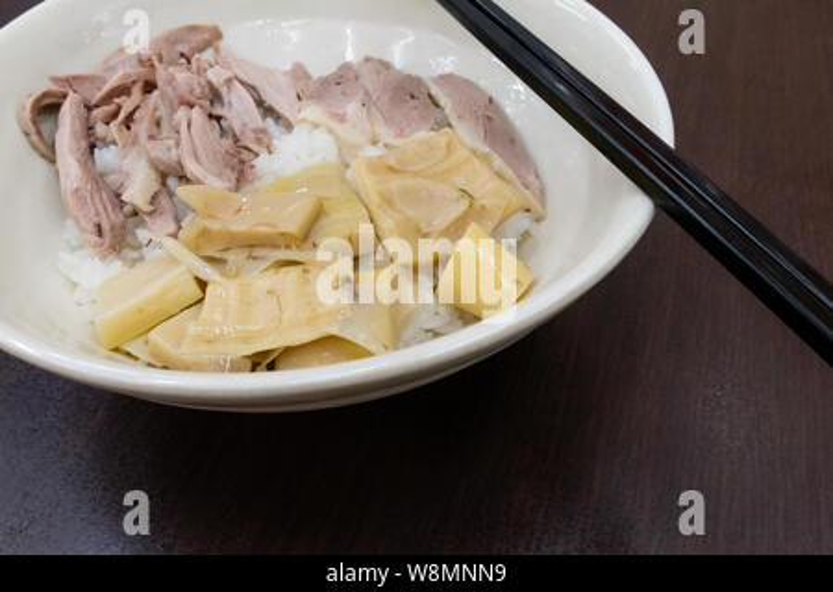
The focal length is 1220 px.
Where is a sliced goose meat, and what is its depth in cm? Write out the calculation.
Location: (86, 184)
Opposite edges: (67, 97), (108, 256)
Size in the image = sqrt((108 - 67)**2 + (256 - 97)**2) = 164 px
Physical size ~ 4.4 cm
Distance = focal length * physical size / size in the image = 1220 * 4.4 / 164 = 32.7 cm
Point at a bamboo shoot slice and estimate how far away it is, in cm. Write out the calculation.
Location: (143, 300)
Opposite edges: (97, 328), (189, 272)
Size in the image = sqrt((189 - 97)**2 + (328 - 272)**2) = 108 px
Physical size ~ 2.6 cm
Distance = focal length * physical size / size in the image = 1220 * 2.6 / 108 = 29.4 cm
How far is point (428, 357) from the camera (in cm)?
24.9
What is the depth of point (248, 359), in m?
0.279
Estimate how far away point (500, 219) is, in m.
0.309
